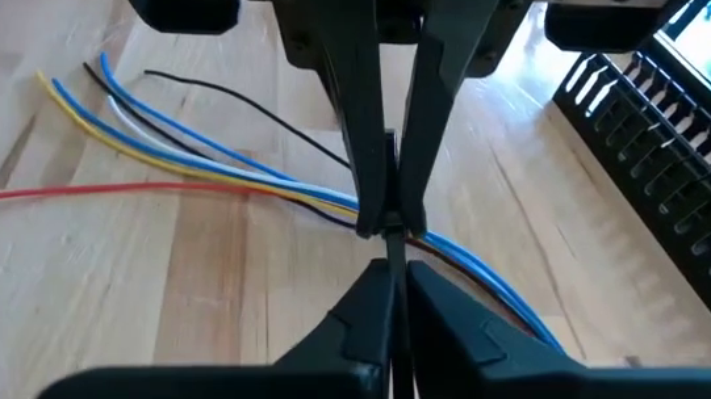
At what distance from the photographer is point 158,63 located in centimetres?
24.6

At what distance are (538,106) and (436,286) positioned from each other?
0.269 m

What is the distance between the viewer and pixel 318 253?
0.188 metres

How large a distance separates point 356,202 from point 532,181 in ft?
0.385

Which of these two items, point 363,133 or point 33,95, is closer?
point 363,133

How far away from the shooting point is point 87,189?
182mm

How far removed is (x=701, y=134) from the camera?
0.252 metres

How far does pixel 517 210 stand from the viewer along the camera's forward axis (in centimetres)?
23.6

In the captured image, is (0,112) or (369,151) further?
(0,112)

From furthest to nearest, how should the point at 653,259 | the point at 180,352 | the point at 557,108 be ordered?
1. the point at 557,108
2. the point at 653,259
3. the point at 180,352

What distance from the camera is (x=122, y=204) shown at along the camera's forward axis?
182 mm

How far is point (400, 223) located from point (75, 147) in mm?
165

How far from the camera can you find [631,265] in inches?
9.00

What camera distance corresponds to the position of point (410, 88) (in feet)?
0.372

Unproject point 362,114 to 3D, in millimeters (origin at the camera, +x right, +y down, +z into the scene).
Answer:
(2, -22, 110)

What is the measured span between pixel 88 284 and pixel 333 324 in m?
0.130

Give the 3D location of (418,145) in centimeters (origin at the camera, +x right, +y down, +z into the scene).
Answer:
(1.6, -1.4, 11.1)

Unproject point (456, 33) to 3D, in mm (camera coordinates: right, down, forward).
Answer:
(26, -43, 111)

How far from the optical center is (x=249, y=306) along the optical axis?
165 millimetres

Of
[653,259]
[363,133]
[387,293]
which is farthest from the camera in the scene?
[653,259]

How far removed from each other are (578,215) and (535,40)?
0.214 m

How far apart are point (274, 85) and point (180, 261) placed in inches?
5.05

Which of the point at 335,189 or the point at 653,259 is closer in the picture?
the point at 335,189
